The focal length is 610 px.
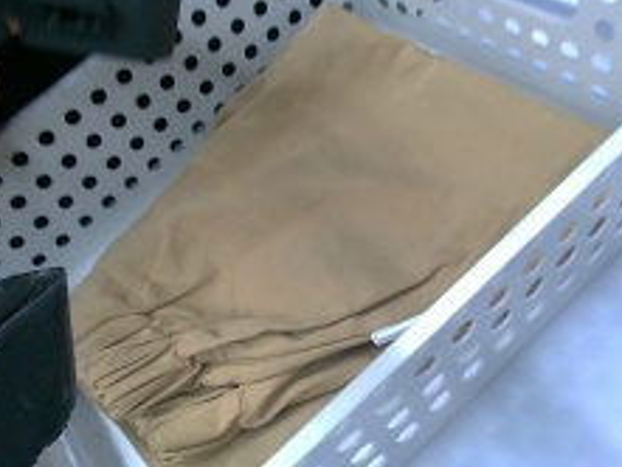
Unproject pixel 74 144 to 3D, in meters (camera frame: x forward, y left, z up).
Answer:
(0.283, 0.110, 0.041)

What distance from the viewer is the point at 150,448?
0.753 ft

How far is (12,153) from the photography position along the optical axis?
0.269 metres

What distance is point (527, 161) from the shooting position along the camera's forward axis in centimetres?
24.3

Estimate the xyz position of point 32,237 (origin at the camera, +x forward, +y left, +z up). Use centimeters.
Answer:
(29.3, 13.4, -0.2)

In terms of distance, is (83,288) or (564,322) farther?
(83,288)

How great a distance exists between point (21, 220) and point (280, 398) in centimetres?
15.5

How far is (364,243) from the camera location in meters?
0.246

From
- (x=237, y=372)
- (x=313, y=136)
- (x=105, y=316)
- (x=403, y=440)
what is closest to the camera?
(x=403, y=440)

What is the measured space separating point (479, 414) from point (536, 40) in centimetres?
15.4

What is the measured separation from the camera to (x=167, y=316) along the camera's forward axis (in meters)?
0.248

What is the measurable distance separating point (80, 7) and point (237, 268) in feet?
0.426

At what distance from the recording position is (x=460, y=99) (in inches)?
10.88

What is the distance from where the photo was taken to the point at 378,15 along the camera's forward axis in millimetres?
339

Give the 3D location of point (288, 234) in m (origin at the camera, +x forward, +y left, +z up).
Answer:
(0.260, 0.009, -0.001)

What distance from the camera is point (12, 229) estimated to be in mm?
286

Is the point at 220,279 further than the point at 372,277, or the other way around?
the point at 220,279

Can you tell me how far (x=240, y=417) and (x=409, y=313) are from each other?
72 millimetres

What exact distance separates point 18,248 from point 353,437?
202mm

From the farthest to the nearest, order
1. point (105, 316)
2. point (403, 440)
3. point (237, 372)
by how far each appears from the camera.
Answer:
point (105, 316)
point (237, 372)
point (403, 440)

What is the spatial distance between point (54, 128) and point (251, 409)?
0.156 m

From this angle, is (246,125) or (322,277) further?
(246,125)

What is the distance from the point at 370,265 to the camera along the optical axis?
0.776 ft
